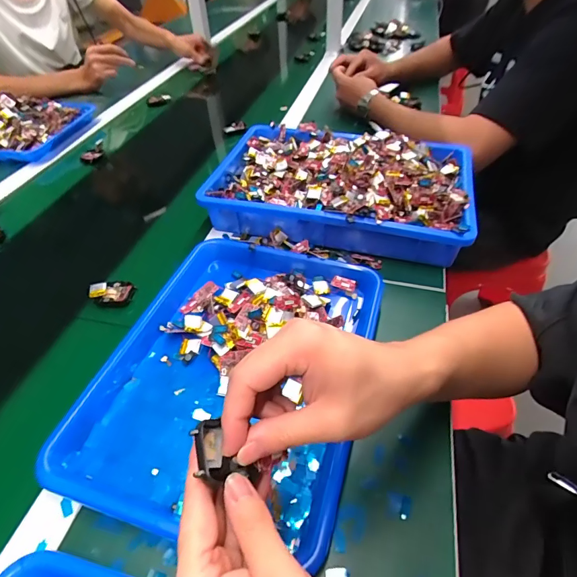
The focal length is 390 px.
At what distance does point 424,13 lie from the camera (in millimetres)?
1488

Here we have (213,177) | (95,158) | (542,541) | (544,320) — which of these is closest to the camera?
(544,320)

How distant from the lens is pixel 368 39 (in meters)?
1.181

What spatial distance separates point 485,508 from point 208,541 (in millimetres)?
352

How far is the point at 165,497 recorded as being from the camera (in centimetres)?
32.0

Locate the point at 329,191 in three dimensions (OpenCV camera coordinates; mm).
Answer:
(58, -135, 539)

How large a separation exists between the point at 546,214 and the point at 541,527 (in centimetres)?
67.4

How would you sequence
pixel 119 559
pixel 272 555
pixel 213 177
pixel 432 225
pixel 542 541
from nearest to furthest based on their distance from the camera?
pixel 272 555, pixel 119 559, pixel 542 541, pixel 432 225, pixel 213 177

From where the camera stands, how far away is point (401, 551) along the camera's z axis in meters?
0.299

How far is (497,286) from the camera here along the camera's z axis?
3.239ft

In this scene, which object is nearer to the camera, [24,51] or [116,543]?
[116,543]

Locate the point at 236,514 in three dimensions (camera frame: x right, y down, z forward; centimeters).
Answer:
(-2.8, 12.0, 20.6)

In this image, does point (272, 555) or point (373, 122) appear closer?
point (272, 555)

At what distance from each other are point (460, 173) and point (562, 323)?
31.7 centimetres

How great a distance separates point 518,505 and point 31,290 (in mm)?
1131

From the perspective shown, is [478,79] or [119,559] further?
[478,79]

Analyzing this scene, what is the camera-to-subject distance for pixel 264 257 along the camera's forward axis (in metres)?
0.509

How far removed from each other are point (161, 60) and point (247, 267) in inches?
41.23

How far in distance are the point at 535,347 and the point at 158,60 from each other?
4.402 ft

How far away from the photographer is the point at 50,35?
107.9cm

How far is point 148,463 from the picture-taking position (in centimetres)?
34.0

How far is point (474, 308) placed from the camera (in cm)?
134.5

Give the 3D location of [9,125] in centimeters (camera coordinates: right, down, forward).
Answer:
(-55.4, -32.4, 77.0)
